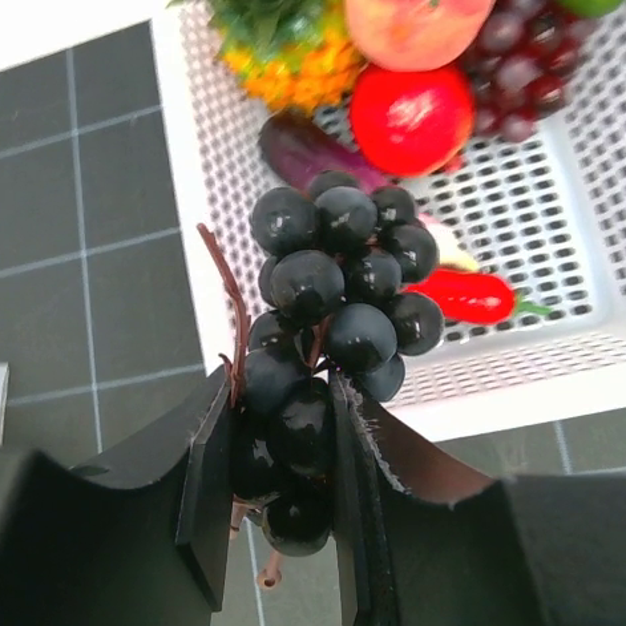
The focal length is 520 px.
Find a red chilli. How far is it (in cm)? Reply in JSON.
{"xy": [471, 297], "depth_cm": 30.7}
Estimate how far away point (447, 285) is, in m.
0.312
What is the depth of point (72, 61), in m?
0.447
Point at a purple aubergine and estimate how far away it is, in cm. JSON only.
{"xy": [305, 149], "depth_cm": 33.6}
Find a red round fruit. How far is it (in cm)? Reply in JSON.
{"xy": [411, 117], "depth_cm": 29.7}
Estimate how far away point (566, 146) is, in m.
0.330
